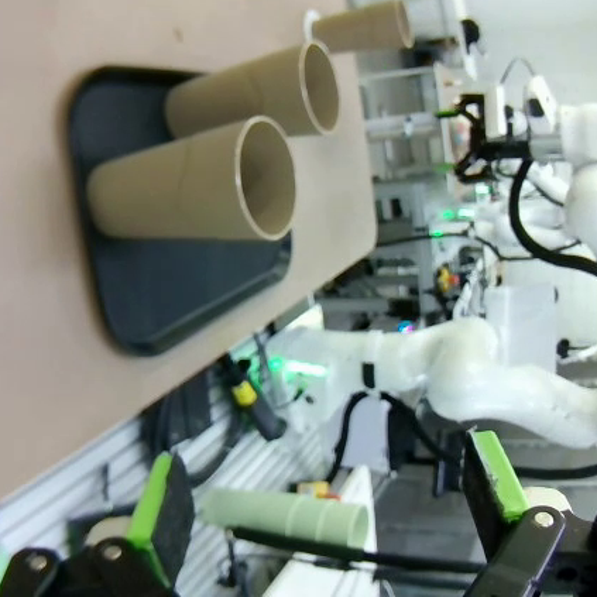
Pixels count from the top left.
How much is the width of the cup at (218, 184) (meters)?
The width of the cup at (218, 184) is 0.073 meters.

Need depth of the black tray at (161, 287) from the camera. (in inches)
The estimated depth of the black tray at (161, 287) from the camera is 19.1 inches.

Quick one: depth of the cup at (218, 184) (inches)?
The cup at (218, 184) appears at a camera distance of 12.7 inches.

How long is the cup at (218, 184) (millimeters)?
At its longest, the cup at (218, 184) measures roughly 166 millimeters.

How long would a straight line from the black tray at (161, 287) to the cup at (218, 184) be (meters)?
From the black tray at (161, 287) to the cup at (218, 184) it is 0.192 meters.

